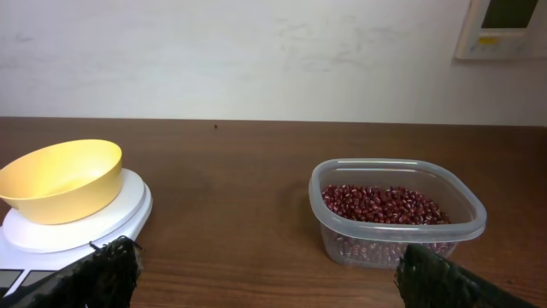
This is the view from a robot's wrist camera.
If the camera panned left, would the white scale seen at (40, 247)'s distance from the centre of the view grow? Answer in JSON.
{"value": "no"}
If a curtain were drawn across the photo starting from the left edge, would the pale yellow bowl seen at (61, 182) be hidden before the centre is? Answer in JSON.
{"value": "yes"}
